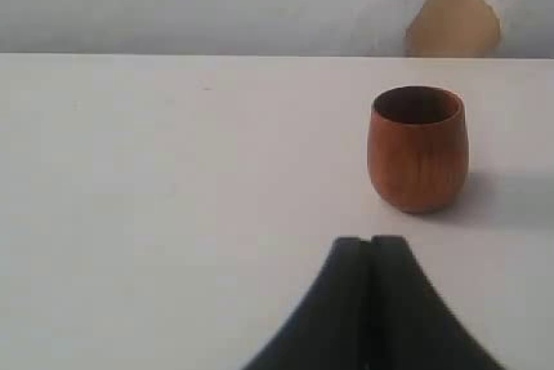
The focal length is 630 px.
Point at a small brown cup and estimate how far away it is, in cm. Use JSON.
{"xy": [416, 143], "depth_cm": 42.5}
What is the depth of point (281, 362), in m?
0.07
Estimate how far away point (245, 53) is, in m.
0.81
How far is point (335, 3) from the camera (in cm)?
76.6
